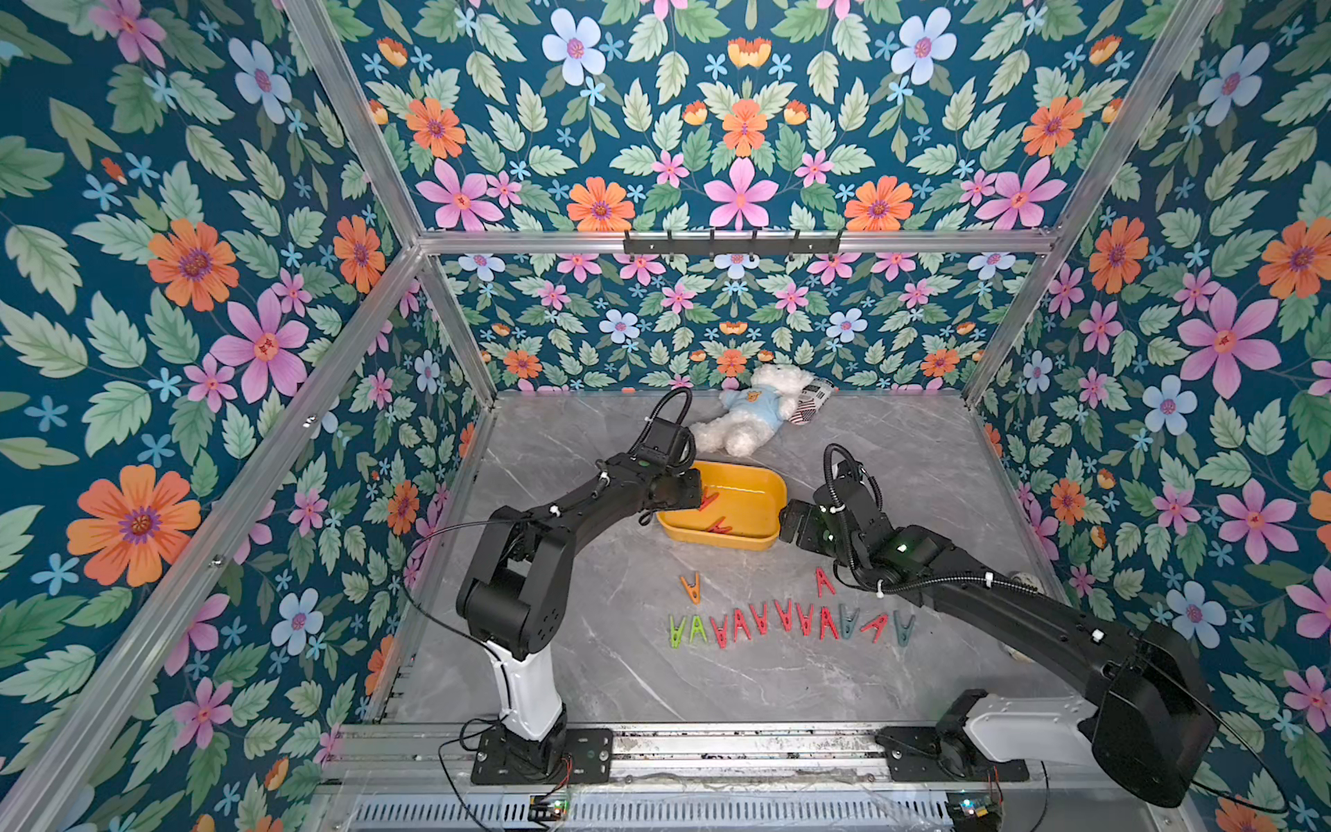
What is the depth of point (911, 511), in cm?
102.4
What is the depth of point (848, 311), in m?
1.094
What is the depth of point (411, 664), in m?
0.855
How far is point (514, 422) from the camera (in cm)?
117.9
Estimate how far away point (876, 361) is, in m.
1.199
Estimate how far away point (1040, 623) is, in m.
0.475
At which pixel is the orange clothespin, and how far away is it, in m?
(692, 588), 0.909 m
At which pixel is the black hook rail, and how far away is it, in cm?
(671, 247), 94.1 cm
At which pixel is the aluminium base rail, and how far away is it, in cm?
(697, 754), 76.7 cm
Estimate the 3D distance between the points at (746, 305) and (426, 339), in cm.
65.9
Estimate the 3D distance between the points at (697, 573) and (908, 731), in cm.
41.1
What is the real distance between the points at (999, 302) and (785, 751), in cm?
95.7
